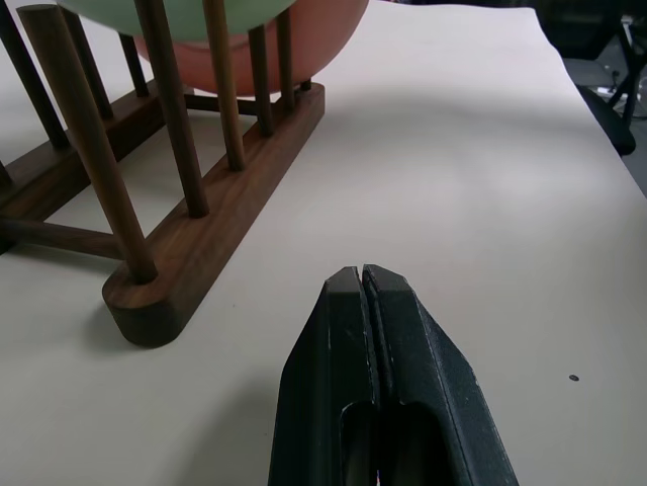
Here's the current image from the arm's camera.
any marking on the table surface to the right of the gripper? A small dark spot
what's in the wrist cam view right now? A closed dark gripper over a white tabletop, with a wooden peg rack holding green and pink dishes at the upper left.
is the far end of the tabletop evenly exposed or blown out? Blown out, very bright
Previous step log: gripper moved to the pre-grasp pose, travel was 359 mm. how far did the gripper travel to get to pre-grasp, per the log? It travelled 359 mm.
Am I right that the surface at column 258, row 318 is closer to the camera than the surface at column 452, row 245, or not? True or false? true
